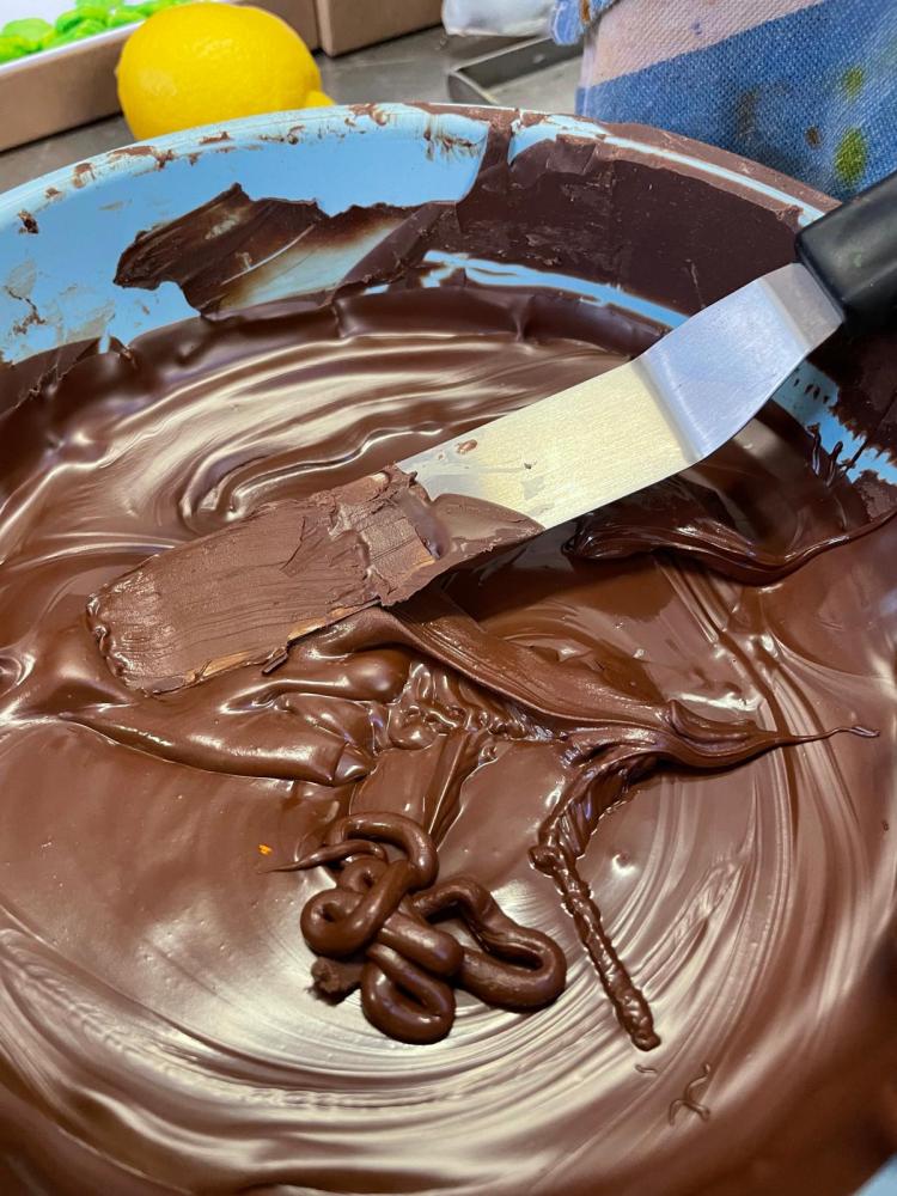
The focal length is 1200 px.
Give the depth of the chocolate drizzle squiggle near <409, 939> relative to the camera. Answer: It's 22.4 cm away.
